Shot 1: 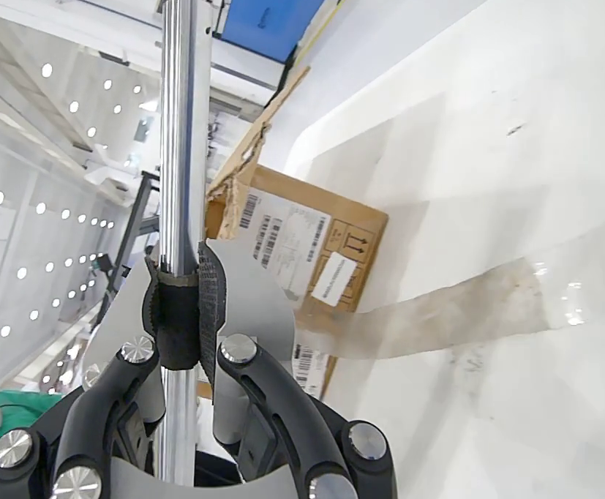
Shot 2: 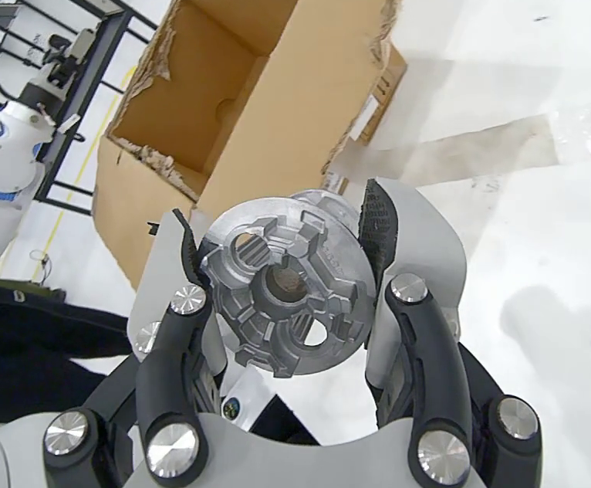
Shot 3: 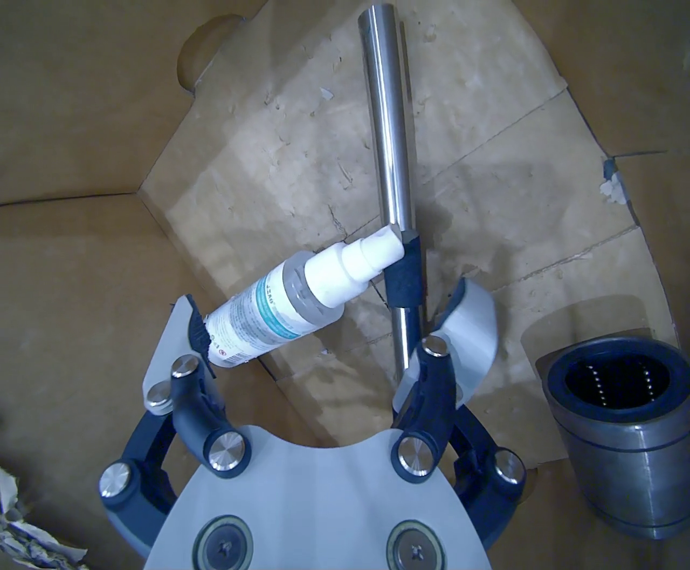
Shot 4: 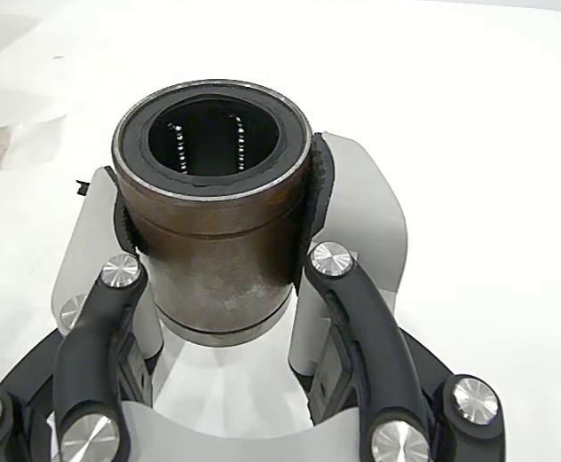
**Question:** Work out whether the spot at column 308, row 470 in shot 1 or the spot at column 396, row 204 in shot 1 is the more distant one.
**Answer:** That's the spot at column 396, row 204 in shot 1.

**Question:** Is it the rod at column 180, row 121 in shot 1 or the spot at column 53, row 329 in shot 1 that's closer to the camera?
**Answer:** the rod at column 180, row 121 in shot 1

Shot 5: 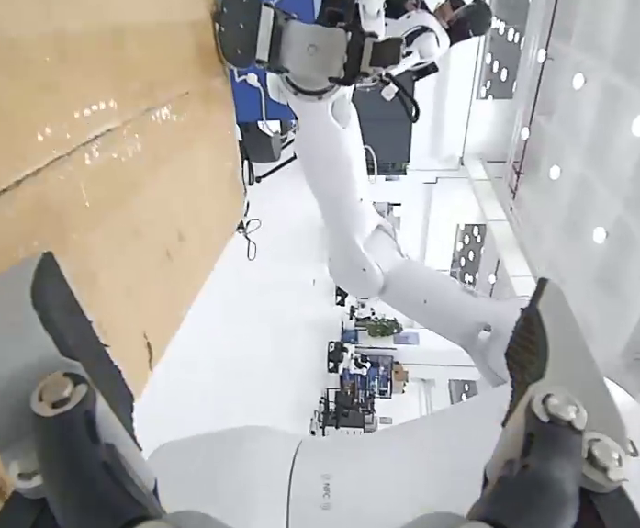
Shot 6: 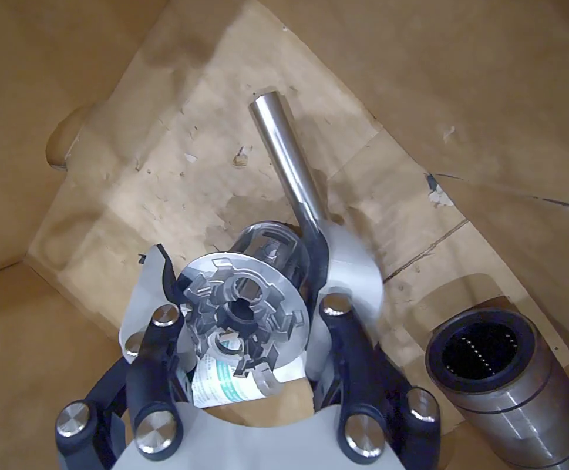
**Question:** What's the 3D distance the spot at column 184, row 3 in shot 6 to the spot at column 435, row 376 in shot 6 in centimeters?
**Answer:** About 21.4 centimetres.

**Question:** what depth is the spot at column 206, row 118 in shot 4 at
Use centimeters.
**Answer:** The spot at column 206, row 118 in shot 4 sits about 11.4 centimetres away.

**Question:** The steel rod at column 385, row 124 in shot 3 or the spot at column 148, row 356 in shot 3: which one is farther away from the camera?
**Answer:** The spot at column 148, row 356 in shot 3, by depth.

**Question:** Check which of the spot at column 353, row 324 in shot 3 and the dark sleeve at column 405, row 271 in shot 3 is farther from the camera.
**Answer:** It would be the spot at column 353, row 324 in shot 3.

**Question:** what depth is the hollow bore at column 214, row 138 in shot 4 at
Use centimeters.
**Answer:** That's 11.8 centimetres.

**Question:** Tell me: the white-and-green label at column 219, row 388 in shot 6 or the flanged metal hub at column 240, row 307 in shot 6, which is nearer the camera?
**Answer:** That would be the flanged metal hub.

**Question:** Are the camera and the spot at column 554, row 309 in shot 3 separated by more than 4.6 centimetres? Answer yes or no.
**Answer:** yes

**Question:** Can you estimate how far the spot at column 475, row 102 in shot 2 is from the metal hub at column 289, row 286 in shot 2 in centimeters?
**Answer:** About 31.2 centimetres.

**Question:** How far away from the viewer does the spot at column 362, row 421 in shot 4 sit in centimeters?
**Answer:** Close to 6.8 centimetres.

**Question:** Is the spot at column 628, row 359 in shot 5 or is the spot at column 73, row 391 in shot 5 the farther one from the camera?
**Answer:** I think the spot at column 628, row 359 in shot 5.

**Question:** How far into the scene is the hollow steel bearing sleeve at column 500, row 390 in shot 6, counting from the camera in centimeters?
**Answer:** Around 11.4 centimetres.

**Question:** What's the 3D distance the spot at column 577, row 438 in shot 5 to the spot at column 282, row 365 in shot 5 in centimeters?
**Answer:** Roughly 495.8 centimetres in a straight line.

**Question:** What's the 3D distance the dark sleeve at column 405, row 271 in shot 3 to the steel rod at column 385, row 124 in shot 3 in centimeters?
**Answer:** Just about 6.2 centimetres.

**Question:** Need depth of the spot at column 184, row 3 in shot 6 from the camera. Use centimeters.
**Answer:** Somewhere near 12.3 centimetres.

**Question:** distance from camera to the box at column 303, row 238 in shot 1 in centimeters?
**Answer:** It's roughly 35.0 centimetres from the lens.

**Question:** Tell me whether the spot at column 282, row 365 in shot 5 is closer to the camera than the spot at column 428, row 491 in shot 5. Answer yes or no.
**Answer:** no

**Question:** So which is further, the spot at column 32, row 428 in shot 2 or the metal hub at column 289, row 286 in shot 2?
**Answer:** The spot at column 32, row 428 in shot 2 is deeper.

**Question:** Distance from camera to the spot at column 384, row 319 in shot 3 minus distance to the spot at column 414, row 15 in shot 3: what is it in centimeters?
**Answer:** Roughly 5.2 centimetres.

